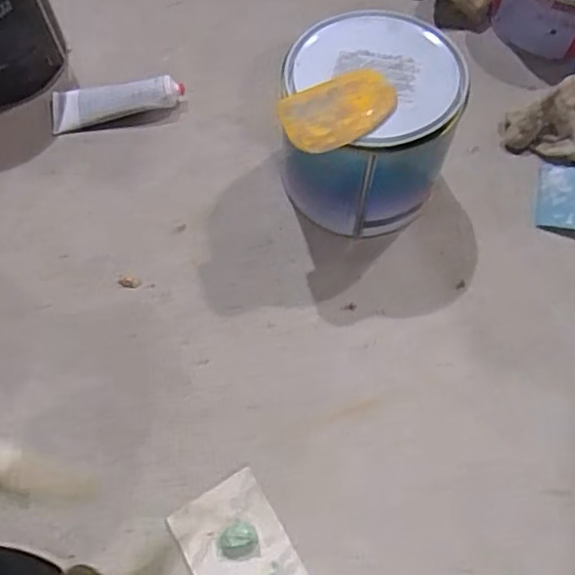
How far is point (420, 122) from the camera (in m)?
0.513
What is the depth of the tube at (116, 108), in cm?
69.1
